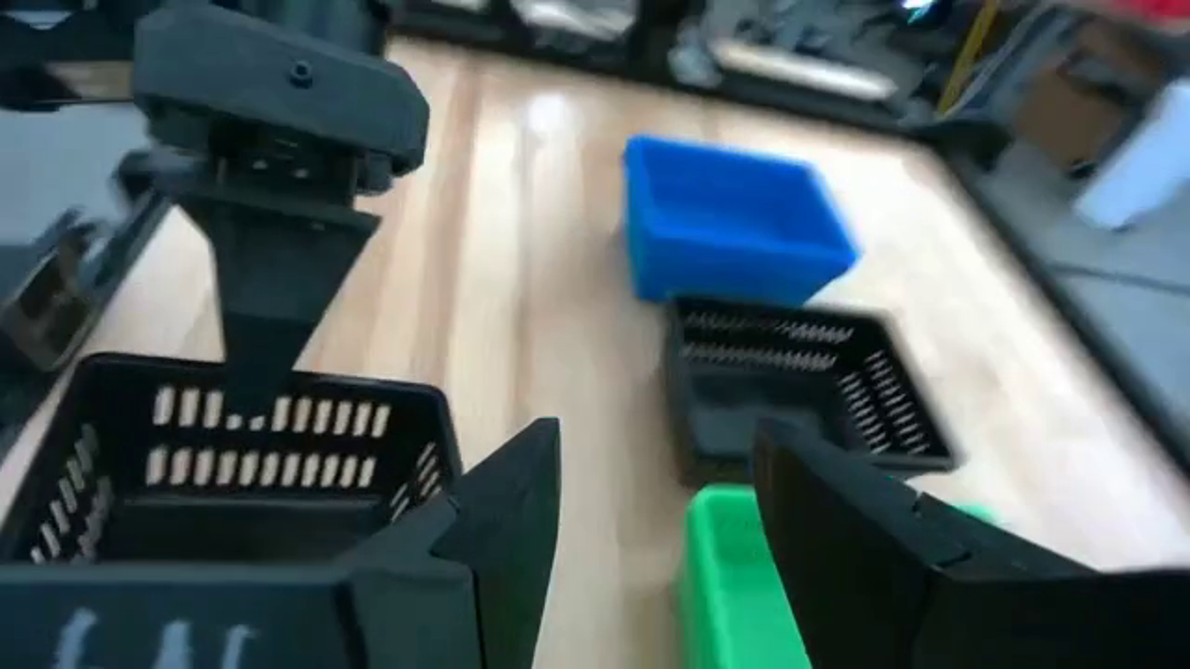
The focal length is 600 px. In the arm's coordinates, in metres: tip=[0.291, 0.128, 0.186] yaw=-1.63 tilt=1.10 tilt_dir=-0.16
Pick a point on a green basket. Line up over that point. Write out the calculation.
Green basket: pixel (763, 629)
Spot straight below the gripper: below the image
Offset right in the image ~ 0.110 m
Offset up in the image ~ 0.029 m
Image right, in the arm's axes = (cos(yaw), sin(yaw)) = (cos(-1.63), sin(-1.63)) = (-0.059, -0.998)
Image up, in the arm's axes = (-sin(yaw), cos(yaw)) = (0.998, -0.059)
Move = offset right * image right + offset up * image up = 0.110 * (-0.059, -0.998) + 0.029 * (0.998, -0.059) = (0.022, -0.111) m
Target = tip + move = (0.291, 0.128) + (0.022, -0.111) = (0.313, 0.017) m
Distance to move = sqrt(0.022**2 + (-0.111)**2) = 0.113 m
Lined up before moving (within 0.02 m)? 0.113 >= 0.02, so no
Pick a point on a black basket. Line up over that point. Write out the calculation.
Black basket: pixel (800, 365)
Spot straight below the gripper: below the image
Offset right in the image ~ 0.166 m
Offset up in the image ~ 0.193 m
Image right, in the arm's axes = (cos(yaw), sin(yaw)) = (cos(-1.63), sin(-1.63)) = (-0.059, -0.998)
Image up, in the arm's axes = (-sin(yaw), cos(yaw)) = (0.998, -0.059)
Move = offset right * image right + offset up * image up = 0.166 * (-0.059, -0.998) + 0.193 * (0.998, -0.059) = (0.183, -0.177) m
Target = tip + move = (0.291, 0.128) + (0.183, -0.177) = (0.474, -0.049) m
Distance to move = sqrt(0.183**2 + (-0.177)**2) = 0.255 m
Lined up before moving (within 0.02 m)? 0.255 >= 0.02, so no
